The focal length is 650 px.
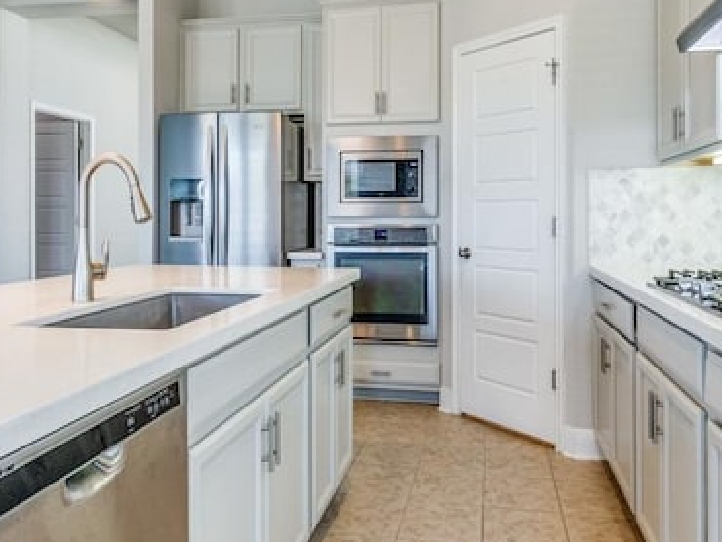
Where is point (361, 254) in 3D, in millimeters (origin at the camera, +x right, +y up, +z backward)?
(10, 111, -3891)

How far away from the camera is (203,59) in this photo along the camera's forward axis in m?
4.33

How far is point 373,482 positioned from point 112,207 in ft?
17.1

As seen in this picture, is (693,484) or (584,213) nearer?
(693,484)

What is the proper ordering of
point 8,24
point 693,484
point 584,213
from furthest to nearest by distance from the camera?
point 8,24 → point 584,213 → point 693,484

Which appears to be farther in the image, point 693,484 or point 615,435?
point 615,435

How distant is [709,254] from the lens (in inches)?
115

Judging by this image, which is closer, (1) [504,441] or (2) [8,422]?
(2) [8,422]

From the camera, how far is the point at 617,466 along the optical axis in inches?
101

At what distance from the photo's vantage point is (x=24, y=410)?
2.83 ft

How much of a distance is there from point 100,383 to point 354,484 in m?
2.02

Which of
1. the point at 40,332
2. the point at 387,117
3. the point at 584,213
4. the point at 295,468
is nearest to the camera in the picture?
the point at 40,332

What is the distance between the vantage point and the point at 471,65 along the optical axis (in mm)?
3436

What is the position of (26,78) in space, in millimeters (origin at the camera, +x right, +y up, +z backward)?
(-2707, 1568, -5182)

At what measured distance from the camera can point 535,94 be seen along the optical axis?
3105 millimetres

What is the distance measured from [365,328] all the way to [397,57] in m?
1.65

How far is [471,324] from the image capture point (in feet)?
11.8

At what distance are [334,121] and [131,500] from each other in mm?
3108

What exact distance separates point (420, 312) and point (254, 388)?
7.55ft

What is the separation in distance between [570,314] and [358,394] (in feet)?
5.14

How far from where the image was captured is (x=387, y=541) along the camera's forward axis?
2.38 metres

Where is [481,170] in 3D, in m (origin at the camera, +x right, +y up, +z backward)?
(0.65, 0.55, -3.45)

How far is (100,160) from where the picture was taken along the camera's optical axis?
1806mm
